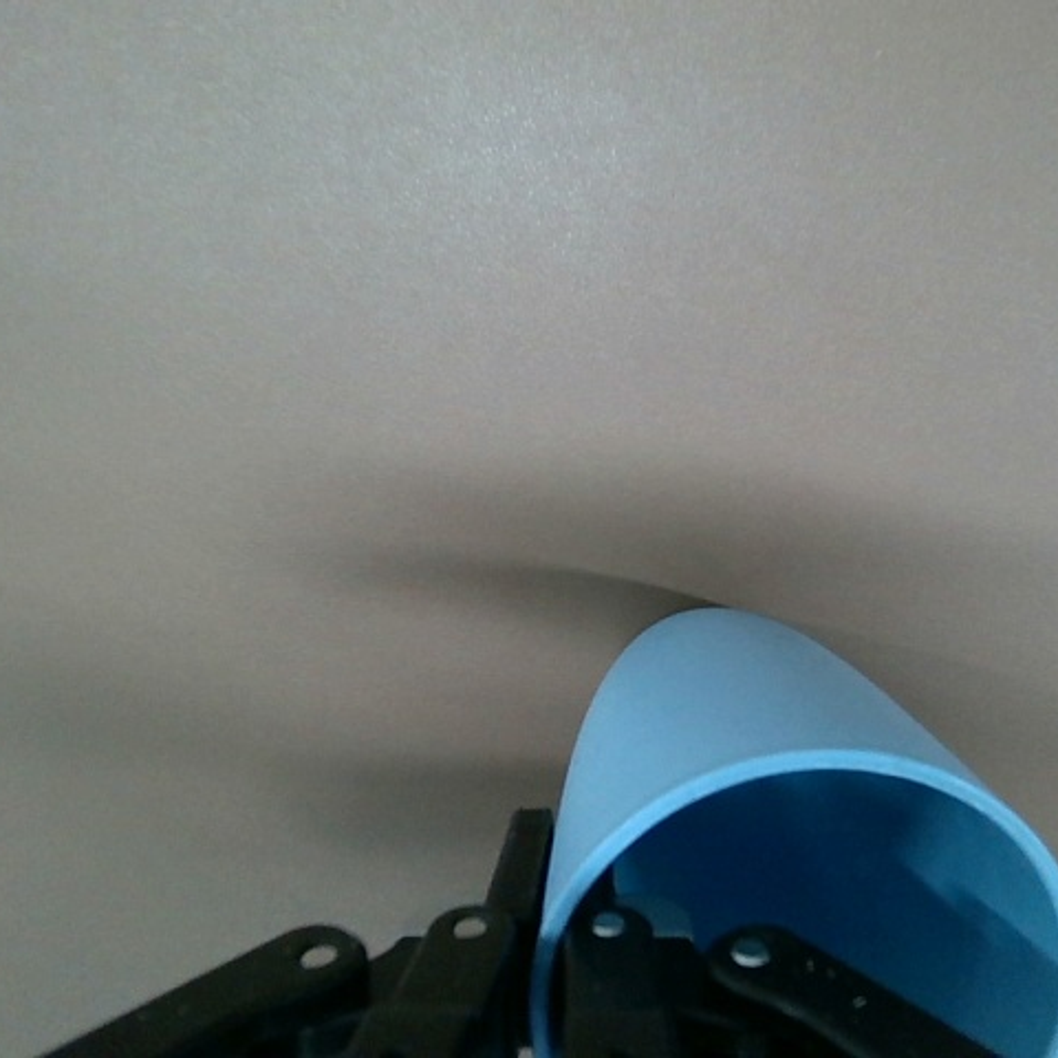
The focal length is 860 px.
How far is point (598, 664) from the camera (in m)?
0.220
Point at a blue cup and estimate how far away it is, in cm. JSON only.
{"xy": [829, 827], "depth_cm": 18.8}
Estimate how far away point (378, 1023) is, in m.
0.091
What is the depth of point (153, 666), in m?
0.219
